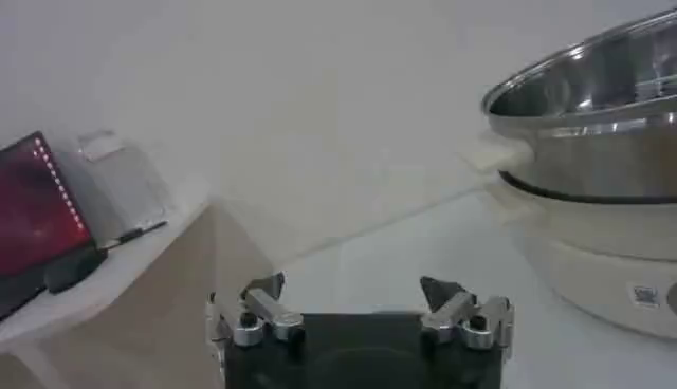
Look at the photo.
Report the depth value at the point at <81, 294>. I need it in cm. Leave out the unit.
46.5
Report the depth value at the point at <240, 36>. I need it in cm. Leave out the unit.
61.9
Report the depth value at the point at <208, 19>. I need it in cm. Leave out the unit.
61.2
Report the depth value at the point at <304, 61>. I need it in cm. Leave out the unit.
62.7
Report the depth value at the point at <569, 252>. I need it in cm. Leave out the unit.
32.8
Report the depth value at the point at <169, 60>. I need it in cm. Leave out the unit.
64.2
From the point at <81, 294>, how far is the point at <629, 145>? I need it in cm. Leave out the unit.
61.0
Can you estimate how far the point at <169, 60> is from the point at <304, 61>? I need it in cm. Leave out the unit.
25.1
